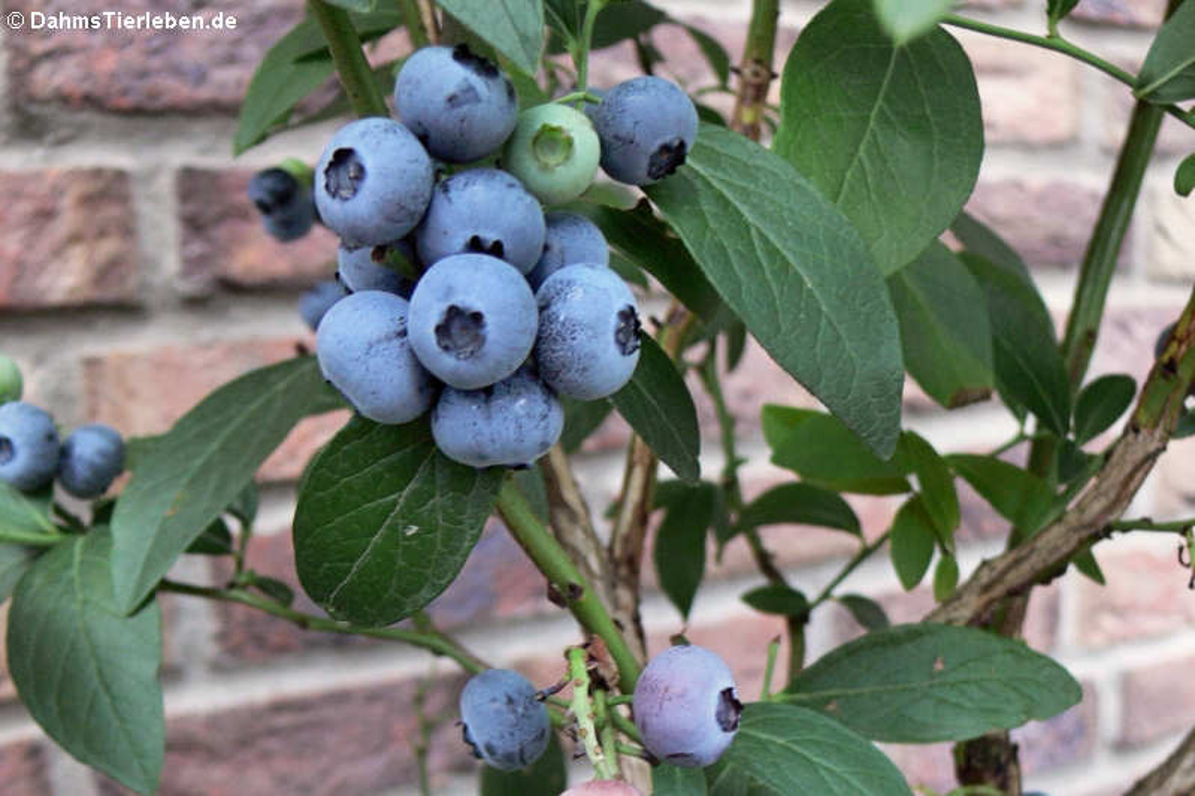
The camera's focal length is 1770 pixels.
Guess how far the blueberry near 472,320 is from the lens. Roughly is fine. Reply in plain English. About 189 millimetres from the camera.
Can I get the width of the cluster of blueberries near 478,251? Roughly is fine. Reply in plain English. Somewhere near 45 millimetres.
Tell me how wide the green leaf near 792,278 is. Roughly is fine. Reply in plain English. Just about 18 millimetres.
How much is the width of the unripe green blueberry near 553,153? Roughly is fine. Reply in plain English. About 12 millimetres across.
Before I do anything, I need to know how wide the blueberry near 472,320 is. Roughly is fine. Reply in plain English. About 15 millimetres.
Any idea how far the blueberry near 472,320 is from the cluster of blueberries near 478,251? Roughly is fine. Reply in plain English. Around 13 millimetres.
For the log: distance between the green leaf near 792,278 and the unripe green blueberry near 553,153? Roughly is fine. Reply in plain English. About 35 millimetres.
